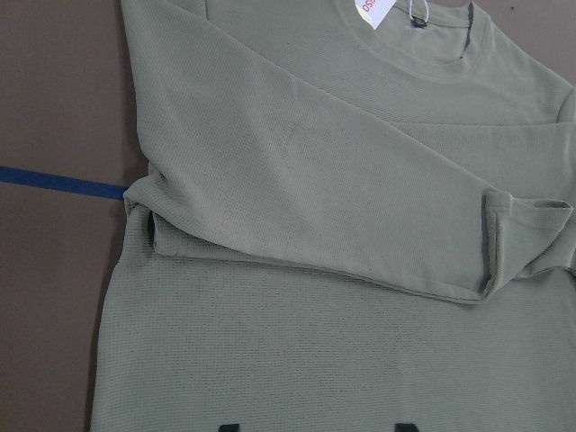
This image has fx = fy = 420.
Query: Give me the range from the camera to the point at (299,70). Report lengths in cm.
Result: About 37.4cm.
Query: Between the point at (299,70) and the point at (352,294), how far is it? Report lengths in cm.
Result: 20.2cm
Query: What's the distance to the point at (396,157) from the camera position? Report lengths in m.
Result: Around 0.397m.
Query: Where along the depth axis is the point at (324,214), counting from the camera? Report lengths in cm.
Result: Estimated at 34.7cm.
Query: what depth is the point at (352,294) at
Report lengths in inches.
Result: It's 13.6in away.
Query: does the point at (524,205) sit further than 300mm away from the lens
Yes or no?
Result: yes
